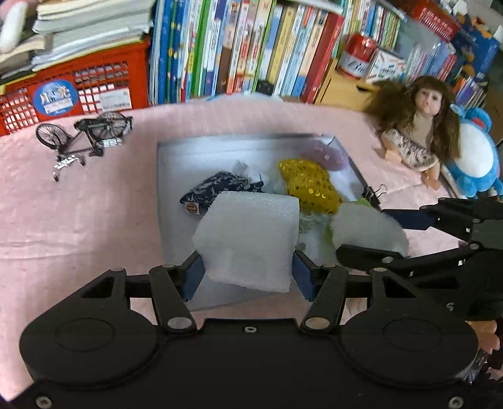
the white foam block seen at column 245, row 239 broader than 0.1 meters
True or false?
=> False.
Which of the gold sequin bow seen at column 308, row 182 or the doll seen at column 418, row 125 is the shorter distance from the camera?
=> The gold sequin bow.
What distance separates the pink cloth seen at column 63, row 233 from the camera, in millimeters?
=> Approx. 227 millimeters.
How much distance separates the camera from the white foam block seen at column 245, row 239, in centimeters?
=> Approx. 13.8 centimeters.
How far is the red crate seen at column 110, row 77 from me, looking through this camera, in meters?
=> Approx. 0.304 meters.
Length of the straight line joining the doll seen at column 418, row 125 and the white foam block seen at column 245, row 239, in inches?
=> Approx. 20.3 inches.
